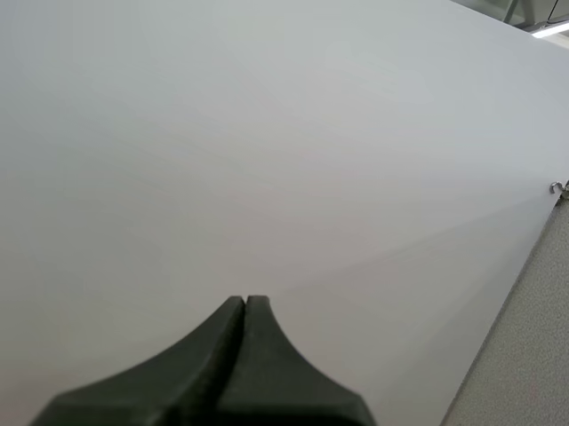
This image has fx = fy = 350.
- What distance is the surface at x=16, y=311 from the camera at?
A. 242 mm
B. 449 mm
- B.
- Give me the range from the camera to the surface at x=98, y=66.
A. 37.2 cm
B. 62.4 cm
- A.
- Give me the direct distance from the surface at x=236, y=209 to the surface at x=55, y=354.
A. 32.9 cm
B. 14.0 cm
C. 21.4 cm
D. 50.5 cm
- A.
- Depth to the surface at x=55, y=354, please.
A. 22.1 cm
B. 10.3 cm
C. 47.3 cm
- C.
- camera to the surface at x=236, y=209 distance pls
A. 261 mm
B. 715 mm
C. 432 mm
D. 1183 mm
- C.
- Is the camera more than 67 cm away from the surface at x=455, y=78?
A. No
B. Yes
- A.
